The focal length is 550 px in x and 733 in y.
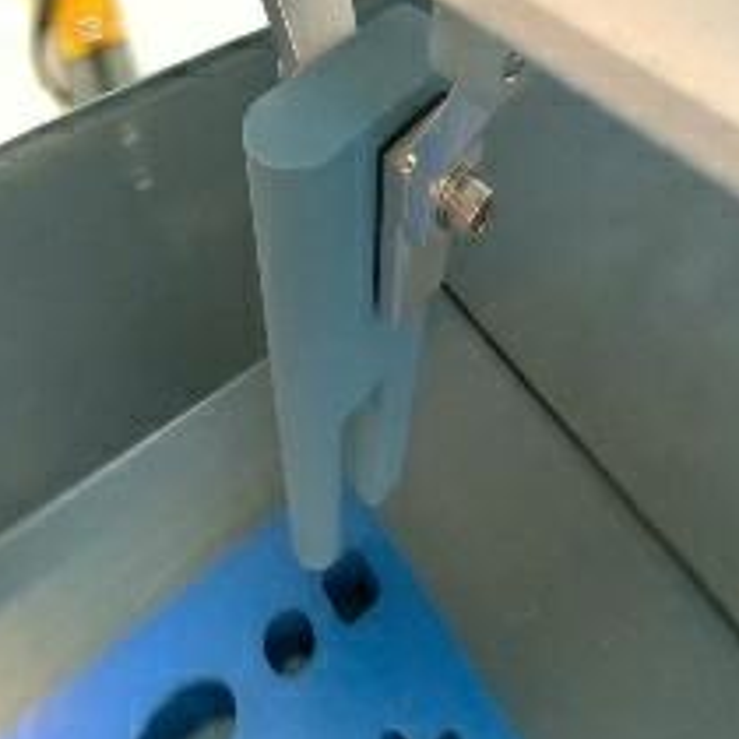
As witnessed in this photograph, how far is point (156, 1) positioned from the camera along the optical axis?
307 millimetres

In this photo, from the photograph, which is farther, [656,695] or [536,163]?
[536,163]

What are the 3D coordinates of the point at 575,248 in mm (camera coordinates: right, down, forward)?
(129, -57, 349)

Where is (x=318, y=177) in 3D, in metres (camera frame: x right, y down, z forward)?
(-0.010, -0.028, 0.107)

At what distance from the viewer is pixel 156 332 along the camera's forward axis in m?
0.32

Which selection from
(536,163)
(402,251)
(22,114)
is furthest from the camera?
(536,163)

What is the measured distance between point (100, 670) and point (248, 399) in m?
0.16

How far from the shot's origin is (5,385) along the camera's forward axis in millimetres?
281

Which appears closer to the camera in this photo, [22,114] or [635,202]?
[22,114]

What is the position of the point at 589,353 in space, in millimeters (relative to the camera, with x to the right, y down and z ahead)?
(135, -7, 342)

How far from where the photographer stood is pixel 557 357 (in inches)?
13.94

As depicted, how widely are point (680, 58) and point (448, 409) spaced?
301 millimetres

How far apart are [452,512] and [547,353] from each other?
102 mm

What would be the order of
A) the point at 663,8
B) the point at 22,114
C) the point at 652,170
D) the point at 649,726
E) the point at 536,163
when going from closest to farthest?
the point at 663,8 → the point at 649,726 → the point at 22,114 → the point at 652,170 → the point at 536,163

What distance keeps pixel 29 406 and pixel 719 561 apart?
376 mm

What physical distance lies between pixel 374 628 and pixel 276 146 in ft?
0.59

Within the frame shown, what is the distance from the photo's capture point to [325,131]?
0.357ft

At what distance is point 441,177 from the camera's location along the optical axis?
4.52 inches

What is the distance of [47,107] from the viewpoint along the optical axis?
30.0 centimetres

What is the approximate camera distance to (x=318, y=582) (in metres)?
0.25

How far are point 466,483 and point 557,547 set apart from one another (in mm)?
57

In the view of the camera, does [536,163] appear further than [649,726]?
Yes

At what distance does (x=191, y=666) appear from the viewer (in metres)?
0.23
